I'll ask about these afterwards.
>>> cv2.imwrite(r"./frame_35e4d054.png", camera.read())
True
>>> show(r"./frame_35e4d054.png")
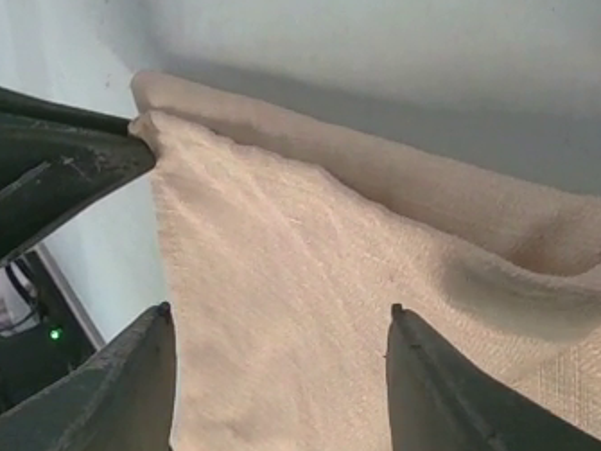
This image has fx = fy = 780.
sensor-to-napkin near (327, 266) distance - 9 inches
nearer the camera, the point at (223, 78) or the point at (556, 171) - the point at (556, 171)
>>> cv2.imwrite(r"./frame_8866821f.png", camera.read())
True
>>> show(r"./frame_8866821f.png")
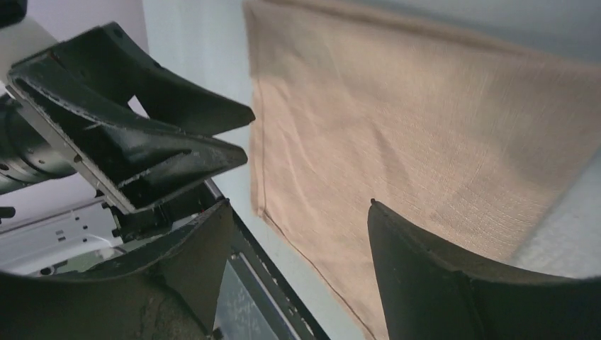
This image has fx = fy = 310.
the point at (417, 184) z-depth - 8 inches
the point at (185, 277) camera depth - 3 inches
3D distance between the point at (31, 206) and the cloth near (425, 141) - 34 inches
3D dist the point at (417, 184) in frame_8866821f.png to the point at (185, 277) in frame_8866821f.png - 6 inches
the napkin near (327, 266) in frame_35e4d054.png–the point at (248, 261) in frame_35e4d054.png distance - 2 inches
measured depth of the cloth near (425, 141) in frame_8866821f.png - 7 inches
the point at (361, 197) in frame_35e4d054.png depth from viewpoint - 8 inches
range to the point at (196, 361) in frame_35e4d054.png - 13 inches
